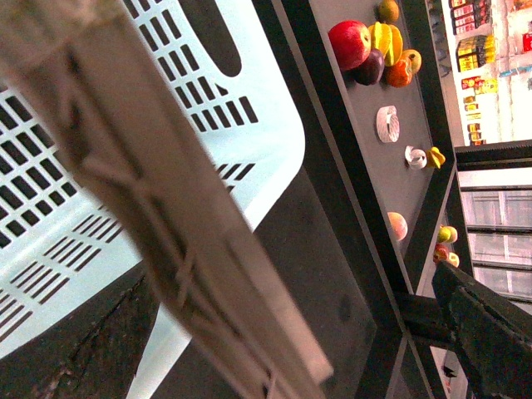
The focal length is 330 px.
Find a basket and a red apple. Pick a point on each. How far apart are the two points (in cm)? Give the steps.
Basket: pixel (65, 247), depth ≈ 27.9 cm
Red apple: pixel (350, 37), depth ≈ 70.2 cm
Gap across the image ≈ 50.5 cm
Depth gap = 70.2 − 27.9 = 42.3 cm
Total distance = √(gap across the image² + depth gap²) = √(50.5² + 42.3²) = 65.9 cm
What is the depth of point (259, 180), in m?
0.262
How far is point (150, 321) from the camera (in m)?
0.092
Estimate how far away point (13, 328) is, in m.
0.214
